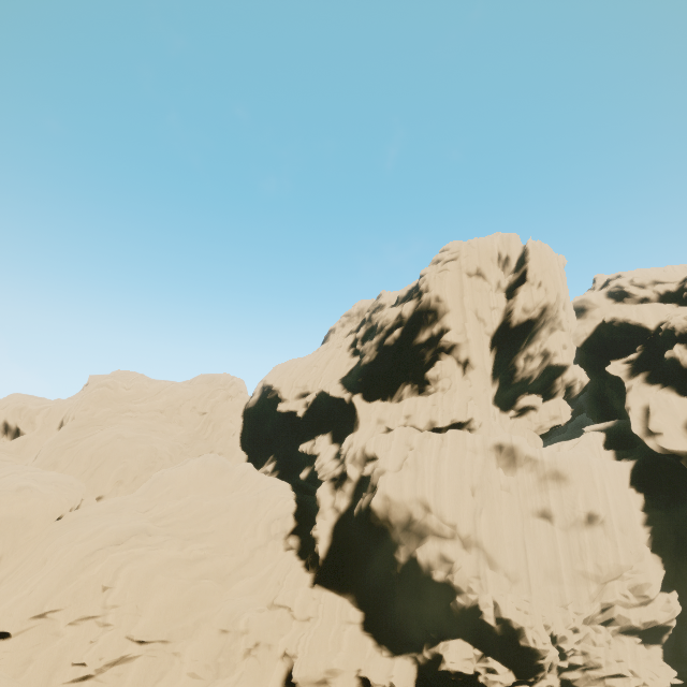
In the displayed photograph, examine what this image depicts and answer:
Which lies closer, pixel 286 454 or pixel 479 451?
pixel 479 451

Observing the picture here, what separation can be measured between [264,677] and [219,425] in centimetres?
2943

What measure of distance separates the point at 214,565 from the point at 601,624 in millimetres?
25588

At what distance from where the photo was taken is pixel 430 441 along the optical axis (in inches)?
992

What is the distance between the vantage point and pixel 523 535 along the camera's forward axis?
22703 millimetres

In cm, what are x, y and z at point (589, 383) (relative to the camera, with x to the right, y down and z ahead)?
(3100, 506, 4322)

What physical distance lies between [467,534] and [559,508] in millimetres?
6723

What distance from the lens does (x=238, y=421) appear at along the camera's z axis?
49.3 m

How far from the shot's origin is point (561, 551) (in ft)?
71.5

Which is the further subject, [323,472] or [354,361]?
[354,361]

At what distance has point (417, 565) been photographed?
74.4ft

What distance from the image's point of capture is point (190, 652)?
21.1 meters

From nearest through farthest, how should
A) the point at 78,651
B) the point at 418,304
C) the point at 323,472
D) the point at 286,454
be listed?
the point at 78,651 → the point at 323,472 → the point at 418,304 → the point at 286,454

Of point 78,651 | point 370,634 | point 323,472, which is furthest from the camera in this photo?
point 323,472

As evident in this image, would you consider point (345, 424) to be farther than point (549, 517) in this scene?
Yes

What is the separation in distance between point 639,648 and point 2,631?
1373 inches

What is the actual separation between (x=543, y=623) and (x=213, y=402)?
142ft

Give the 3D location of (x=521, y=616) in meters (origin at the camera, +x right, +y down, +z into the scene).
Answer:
(10.02, 15.41, 19.38)

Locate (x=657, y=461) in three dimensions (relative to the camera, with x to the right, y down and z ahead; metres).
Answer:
(22.87, 8.56, 25.02)

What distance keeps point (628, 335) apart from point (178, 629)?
166ft

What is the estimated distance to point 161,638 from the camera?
20750 mm

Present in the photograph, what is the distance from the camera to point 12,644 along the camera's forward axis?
1841 centimetres

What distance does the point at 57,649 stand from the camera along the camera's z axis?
18953 mm
